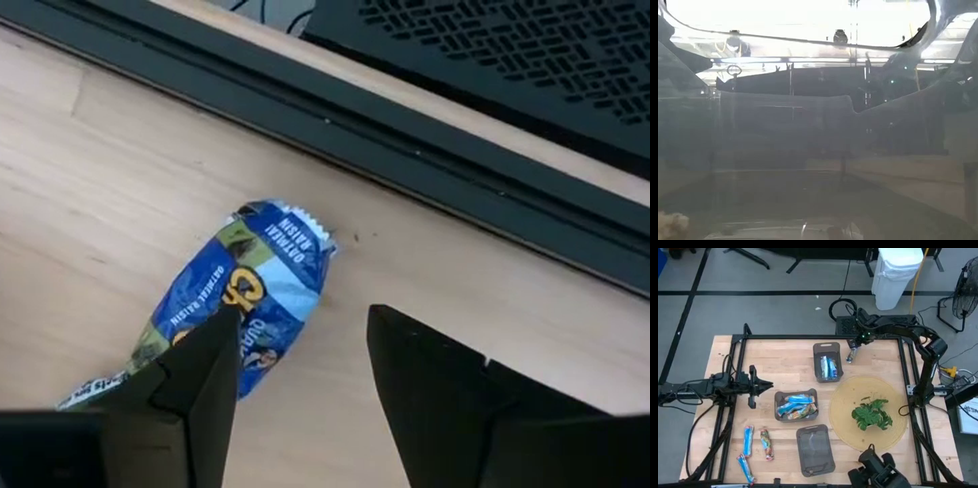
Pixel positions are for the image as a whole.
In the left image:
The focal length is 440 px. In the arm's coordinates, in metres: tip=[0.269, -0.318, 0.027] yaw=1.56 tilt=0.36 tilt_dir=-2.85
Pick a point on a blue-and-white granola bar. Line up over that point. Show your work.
Blue-and-white granola bar: pixel (268, 301)
Spot straight below the gripper: (306, 317)
Offset right in the image: about -0.010 m
Offset up in the image: about 0.004 m
Image right, in the arm's axes = (cos(yaw), sin(yaw)) = (cos(1.56), sin(1.56)) = (0.011, 1.000)
Image up, in the arm's axes = (-sin(yaw), cos(yaw)) = (-1.000, 0.011)
Move = offset right * image right + offset up * image up = -0.010 * (0.011, 1.000) + 0.004 * (-1.000, 0.011) = (-0.004, -0.010) m
Target = tip + move = (0.269, -0.318) + (-0.004, -0.010) = (0.265, -0.328) m
Distance to move = sqrt((-0.004)^2 + (-0.010)^2) = 0.011 m
Already lined up (within 0.02 m)? 0.011 < 0.02, so yes
